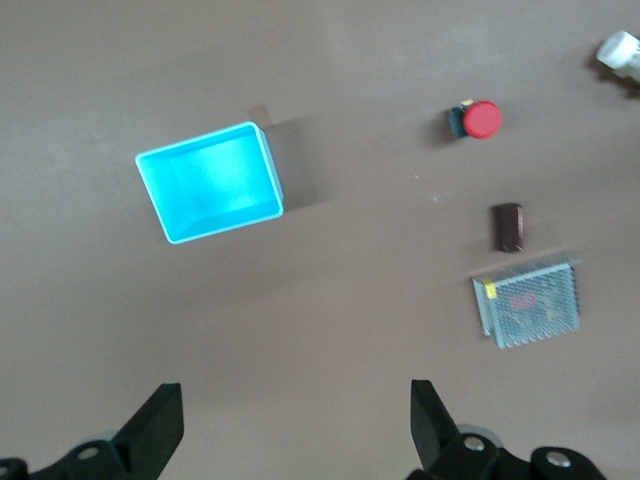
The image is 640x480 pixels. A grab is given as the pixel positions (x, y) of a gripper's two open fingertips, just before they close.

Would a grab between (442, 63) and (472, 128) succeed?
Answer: No

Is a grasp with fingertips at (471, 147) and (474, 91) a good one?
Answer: Yes

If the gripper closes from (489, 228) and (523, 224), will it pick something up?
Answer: Yes

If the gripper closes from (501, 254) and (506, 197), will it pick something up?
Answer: Yes

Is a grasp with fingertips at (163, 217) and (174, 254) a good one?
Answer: No

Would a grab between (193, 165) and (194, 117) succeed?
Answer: Yes

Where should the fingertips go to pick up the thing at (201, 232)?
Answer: [[214, 246], [224, 201]]

